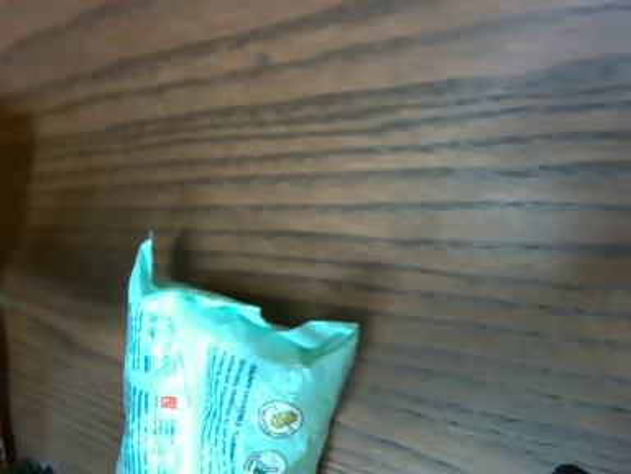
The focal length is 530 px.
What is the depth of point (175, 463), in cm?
18.3
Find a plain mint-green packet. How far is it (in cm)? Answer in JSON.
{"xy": [234, 377], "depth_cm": 14.9}
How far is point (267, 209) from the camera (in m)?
0.17
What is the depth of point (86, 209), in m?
0.20
